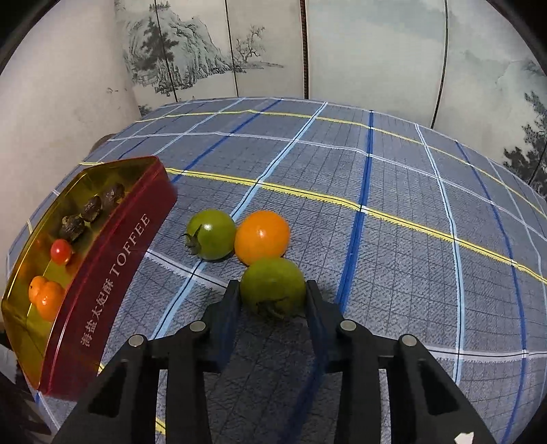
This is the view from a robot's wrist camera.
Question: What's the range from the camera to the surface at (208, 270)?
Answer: 14.9 centimetres.

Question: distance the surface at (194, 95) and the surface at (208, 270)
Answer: 135.3 centimetres.

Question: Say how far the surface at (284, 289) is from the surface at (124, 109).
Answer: 194.7 centimetres.

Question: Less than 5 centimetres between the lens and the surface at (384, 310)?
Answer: No.

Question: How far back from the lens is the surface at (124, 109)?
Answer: 119.8 centimetres.

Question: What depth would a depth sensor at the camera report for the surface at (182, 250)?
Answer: 16.3 centimetres.

